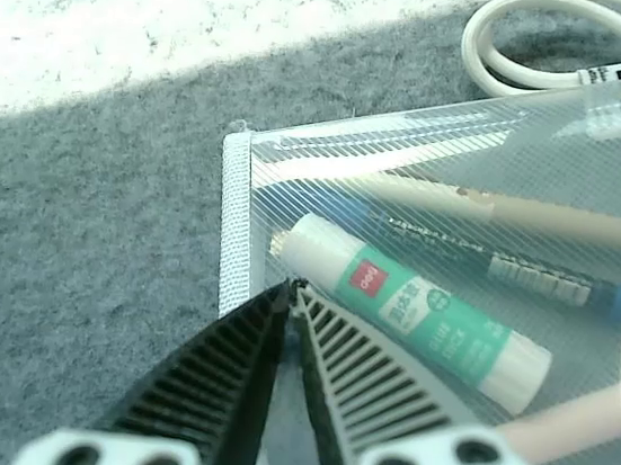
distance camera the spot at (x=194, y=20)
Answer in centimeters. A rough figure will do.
Approximately 23 centimeters.
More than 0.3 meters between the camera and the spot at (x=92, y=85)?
No.
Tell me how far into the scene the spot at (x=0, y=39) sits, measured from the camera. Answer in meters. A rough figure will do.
Approximately 0.24 meters.
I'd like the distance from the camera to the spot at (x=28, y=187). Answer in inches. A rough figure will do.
Approximately 8 inches.
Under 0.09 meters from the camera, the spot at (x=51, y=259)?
No.
